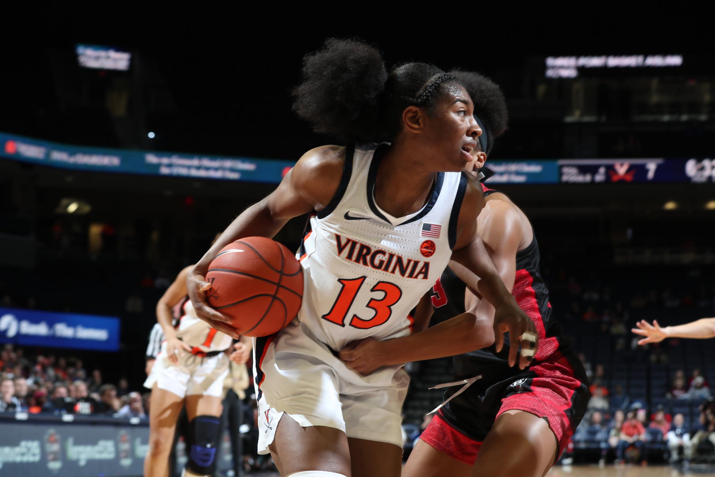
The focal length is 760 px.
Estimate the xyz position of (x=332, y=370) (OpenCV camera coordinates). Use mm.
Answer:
(-85, 450, 2586)

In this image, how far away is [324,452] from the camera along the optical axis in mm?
2363

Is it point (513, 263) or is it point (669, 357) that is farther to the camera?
point (669, 357)

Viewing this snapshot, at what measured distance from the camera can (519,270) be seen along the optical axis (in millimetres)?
2957

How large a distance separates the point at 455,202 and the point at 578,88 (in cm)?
2357

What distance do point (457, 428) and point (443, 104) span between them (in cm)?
132

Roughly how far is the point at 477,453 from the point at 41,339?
16.7 metres

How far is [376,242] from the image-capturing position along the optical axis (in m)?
2.49

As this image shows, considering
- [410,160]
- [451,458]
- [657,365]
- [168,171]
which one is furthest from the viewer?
[168,171]

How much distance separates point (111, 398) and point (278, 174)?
430 inches

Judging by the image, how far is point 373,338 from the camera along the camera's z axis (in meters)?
2.66

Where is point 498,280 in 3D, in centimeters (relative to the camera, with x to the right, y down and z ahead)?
(47, 14, 254)

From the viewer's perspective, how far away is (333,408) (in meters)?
2.46

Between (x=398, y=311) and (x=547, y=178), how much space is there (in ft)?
62.5

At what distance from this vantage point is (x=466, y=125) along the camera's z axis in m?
2.46

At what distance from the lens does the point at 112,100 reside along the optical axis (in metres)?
24.5

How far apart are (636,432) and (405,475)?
12209 millimetres

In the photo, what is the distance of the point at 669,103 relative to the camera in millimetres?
24172

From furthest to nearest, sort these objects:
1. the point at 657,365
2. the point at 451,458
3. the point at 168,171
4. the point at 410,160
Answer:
the point at 168,171
the point at 657,365
the point at 451,458
the point at 410,160

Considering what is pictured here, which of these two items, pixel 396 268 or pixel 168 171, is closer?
pixel 396 268

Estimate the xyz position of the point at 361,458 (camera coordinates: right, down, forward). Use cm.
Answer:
(1, 76, 262)

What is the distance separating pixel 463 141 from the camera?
244 cm

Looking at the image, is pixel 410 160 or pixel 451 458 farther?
pixel 451 458
